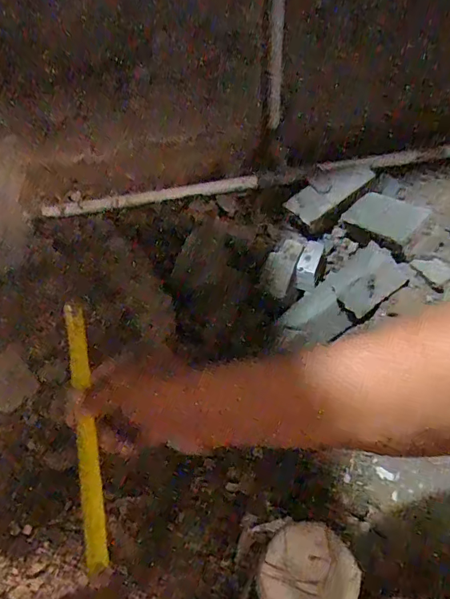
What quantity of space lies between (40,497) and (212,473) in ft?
0.721

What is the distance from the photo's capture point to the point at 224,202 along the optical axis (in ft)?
3.043

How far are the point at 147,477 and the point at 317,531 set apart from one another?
257 millimetres

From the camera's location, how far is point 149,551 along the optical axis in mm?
542

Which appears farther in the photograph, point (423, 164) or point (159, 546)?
point (423, 164)

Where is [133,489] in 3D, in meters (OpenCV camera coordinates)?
(-0.117, 0.244, 0.577)

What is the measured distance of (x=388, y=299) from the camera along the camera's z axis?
0.724 meters

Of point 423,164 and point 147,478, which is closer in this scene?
point 147,478

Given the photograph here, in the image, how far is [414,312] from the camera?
70.1cm

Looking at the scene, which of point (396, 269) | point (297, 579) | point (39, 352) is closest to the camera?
point (297, 579)

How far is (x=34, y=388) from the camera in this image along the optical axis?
60.8cm

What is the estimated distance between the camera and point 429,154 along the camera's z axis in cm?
84.8

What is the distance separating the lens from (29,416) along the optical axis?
596 millimetres

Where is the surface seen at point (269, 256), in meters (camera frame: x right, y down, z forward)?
(0.081, -0.079, 0.826)

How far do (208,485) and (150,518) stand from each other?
3.40 inches

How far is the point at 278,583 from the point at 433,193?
2.570 ft

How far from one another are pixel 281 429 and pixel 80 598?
34.5 cm

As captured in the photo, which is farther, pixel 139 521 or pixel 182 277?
pixel 182 277

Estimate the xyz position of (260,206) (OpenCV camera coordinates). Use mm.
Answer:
(71, -188, 906)

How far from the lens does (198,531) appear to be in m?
0.572

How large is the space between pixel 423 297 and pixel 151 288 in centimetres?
44.0

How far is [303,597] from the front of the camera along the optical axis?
0.393 m

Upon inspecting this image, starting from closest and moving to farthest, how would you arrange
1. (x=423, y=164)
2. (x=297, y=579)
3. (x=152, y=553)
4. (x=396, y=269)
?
(x=297, y=579)
(x=152, y=553)
(x=396, y=269)
(x=423, y=164)
